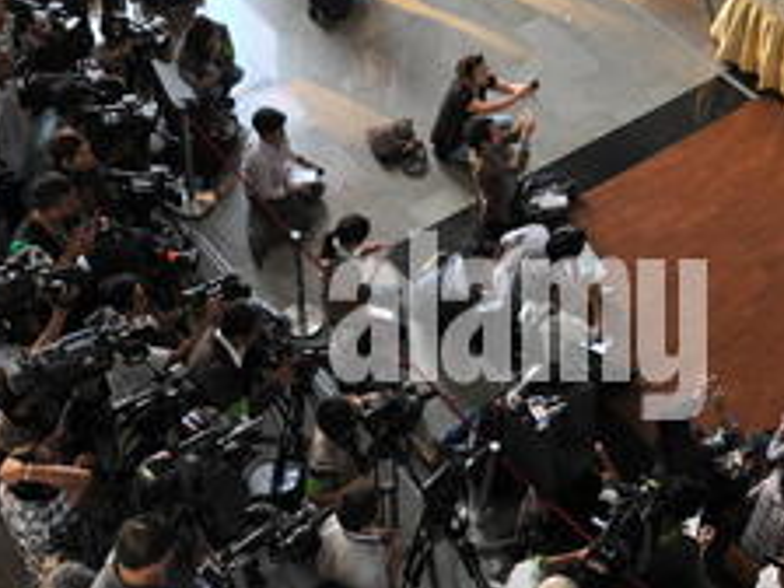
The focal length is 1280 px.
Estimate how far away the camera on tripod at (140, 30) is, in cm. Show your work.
Endpoints: (101, 29), (170, 36)
Actual size ≈ 38.2 cm
Size in pixels = √((170 - 101)² + (36 - 29)²) = 69 px
Distance from the camera = focal length × actual size / size in pixels = 1280 × 38.2 / 69 = 708.6 cm
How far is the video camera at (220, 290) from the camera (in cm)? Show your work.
Endpoints: (181, 298), (250, 285)
Actual size ≈ 31.0 cm
Size in pixels = √((250 - 181)² + (298 - 285)²) = 70 px
Distance from the camera = focal length × actual size / size in pixels = 1280 × 31.0 / 70 = 566.9 cm
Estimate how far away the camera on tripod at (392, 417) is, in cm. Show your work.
Endpoints: (358, 404), (426, 404)
Actual size ≈ 27.5 cm
Size in pixels = 426 - 358 = 68 px
Distance from the camera = focal length × actual size / size in pixels = 1280 × 27.5 / 68 = 517.6 cm
